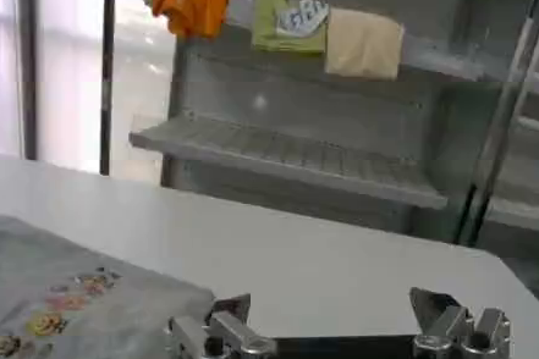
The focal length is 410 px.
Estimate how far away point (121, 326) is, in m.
0.301
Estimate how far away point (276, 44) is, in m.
1.013
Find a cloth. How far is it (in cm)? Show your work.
Pixel: (363, 34)
Edge pixels: (327, 40), (400, 50)
Size in the image = sqrt((400 - 327)**2 + (50 - 40)**2) = 74 px
Physical size ~ 18.7 cm
Depth = focal length * physical size / size in the image = 410 * 18.7 / 74 = 103.6 cm
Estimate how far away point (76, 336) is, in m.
0.285
